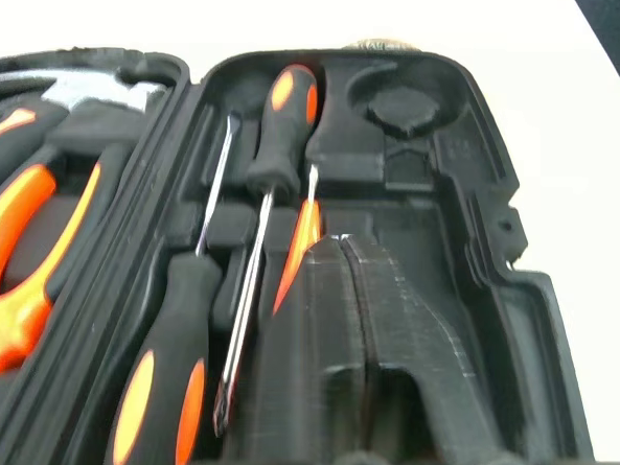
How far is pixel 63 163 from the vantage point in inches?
7.37

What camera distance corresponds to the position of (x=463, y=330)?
0.143 meters

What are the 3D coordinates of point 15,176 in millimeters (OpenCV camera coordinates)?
(-127, -24, 175)

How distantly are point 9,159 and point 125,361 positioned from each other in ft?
0.378

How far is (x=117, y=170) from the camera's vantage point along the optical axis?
17.3cm

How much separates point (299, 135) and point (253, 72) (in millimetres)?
58

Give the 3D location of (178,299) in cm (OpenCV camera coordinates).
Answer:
(-4.4, 2.3, 13.8)

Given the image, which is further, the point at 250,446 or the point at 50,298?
the point at 50,298

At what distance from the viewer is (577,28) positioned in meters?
0.274

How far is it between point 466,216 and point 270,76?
0.131 metres

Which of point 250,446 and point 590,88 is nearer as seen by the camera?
point 250,446

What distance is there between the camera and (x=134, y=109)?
209 mm

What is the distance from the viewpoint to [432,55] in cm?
21.2

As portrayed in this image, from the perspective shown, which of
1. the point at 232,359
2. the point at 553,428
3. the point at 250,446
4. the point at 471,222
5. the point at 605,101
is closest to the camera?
the point at 250,446

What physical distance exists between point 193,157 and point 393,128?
0.094 meters

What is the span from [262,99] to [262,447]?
7.44 inches

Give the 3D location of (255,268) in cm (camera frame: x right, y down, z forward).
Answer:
(-1.9, 1.3, 14.8)

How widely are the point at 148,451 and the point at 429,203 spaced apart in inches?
5.31

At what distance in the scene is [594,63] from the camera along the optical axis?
248mm

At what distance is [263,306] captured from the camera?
0.458ft

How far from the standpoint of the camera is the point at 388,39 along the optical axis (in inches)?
10.86

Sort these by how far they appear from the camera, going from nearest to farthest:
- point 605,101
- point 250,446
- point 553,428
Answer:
point 250,446
point 553,428
point 605,101
